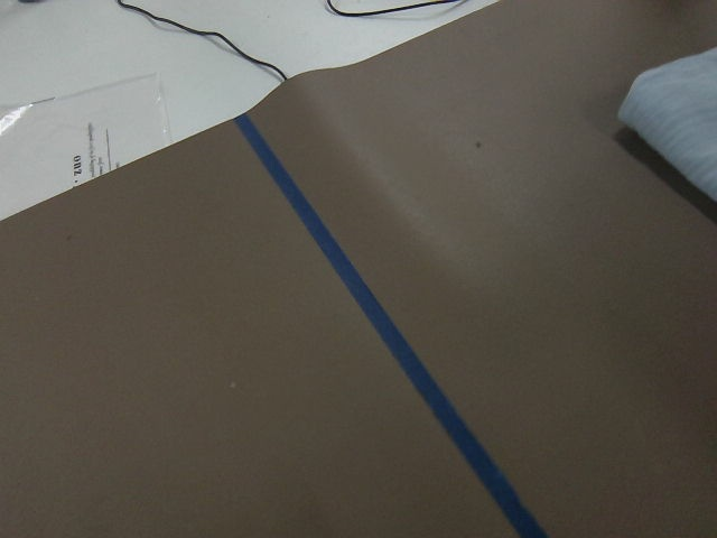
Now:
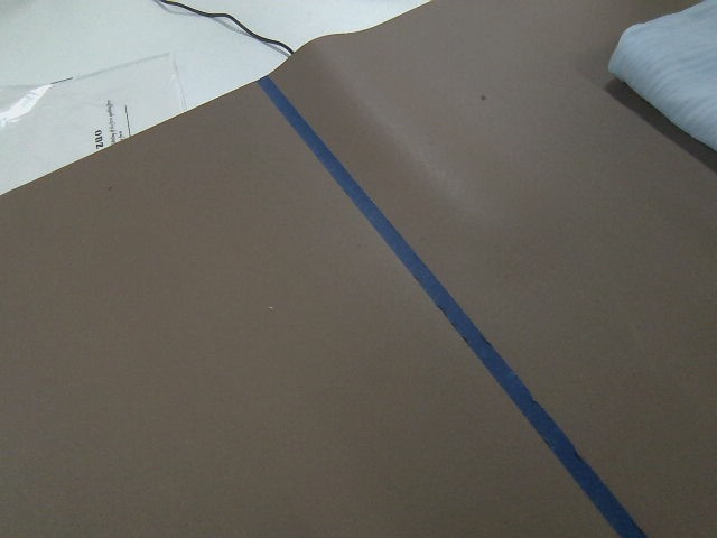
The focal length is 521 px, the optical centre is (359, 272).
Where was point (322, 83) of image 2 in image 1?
[305, 123]
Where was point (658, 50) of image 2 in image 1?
[674, 99]
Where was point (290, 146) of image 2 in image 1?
[266, 195]
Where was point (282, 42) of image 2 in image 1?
[274, 64]
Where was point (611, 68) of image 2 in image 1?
[621, 117]
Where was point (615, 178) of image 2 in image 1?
[622, 245]
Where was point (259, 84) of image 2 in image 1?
[237, 123]
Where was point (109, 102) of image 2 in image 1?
[90, 125]
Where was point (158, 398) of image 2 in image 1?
[100, 491]
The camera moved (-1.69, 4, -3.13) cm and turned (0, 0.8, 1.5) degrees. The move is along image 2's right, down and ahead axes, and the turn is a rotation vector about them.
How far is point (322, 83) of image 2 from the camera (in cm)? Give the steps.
Match in image 1: (305, 123)
Lens distortion: small
With the camera's turn undone = (305, 123) rotated by (0, -0.8, -1.5) degrees = (294, 124)
Parallax in y = 124 - 83 = 41 px
Pixels from centre = 124 - 272 = -148 px
Depth = (focal length × move down - pixels from centre × move ahead) / parallax = (521 × 4 - (-148) × (-3.13)) / 41 = (2084 - 463.24) / 41 = 1620.76 / 41 = 39.5 cm
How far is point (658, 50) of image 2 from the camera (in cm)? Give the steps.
Match in image 1: (674, 99)
Lens distortion: small
With the camera's turn undone = (674, 99) rotated by (0, -0.8, -1.5) degrees = (660, 92)
Parallax in y = 92 - 50 = 42 px
Pixels from centre = 92 - 272 = -180 px
Depth = (focal length × move down - pixels from centre × move ahead) / parallax = (521 × 4 - (-180) × (-3.13)) / 42 = (2084 - 563.4) / 42 = 1520.6 / 42 = 36.2 cm
